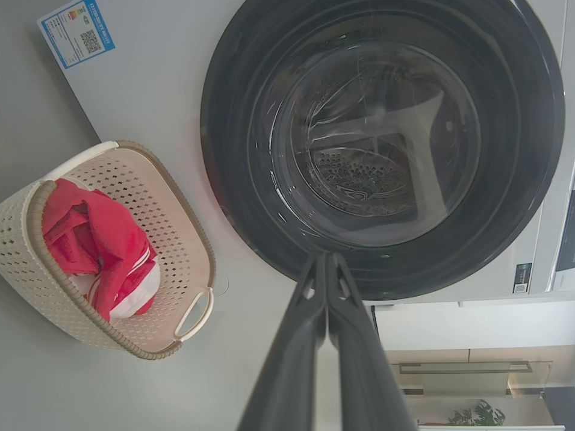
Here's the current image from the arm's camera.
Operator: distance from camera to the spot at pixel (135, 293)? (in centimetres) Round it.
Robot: 47 centimetres.
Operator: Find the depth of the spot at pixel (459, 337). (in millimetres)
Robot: 3195 millimetres.
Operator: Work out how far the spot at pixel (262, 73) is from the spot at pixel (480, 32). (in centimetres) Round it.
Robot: 25 centimetres.
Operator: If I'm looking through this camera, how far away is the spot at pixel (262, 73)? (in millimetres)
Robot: 364 millimetres.
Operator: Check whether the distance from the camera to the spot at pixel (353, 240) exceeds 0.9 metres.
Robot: No.
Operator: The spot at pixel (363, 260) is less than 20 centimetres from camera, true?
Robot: No.
